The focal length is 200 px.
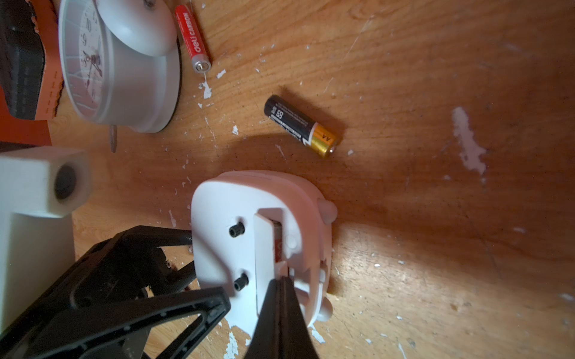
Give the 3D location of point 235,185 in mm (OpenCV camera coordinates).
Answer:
(-25, 5, 109)

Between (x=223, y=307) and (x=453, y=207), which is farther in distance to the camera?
(x=223, y=307)

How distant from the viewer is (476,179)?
0.288 ft

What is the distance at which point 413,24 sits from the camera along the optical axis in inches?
3.62

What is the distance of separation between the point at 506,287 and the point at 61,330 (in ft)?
0.67

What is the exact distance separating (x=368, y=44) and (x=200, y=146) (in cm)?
14.9

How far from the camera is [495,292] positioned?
89 mm

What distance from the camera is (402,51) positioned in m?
0.10

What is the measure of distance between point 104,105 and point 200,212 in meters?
0.12

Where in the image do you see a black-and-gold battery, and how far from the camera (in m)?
(300, 125), 0.114 m

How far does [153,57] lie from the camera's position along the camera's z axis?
0.16 meters

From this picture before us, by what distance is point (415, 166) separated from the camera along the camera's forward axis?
99 millimetres

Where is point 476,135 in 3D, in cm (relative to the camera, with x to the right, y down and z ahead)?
(8.4, -1.6, 8.6)

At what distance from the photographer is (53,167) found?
0.330 ft

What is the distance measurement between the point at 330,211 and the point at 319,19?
100mm

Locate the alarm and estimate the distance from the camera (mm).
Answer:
(237, 202), 110 mm

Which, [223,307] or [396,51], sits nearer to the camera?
[396,51]

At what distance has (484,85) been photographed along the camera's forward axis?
0.08 meters

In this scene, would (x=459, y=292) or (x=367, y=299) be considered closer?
(x=459, y=292)
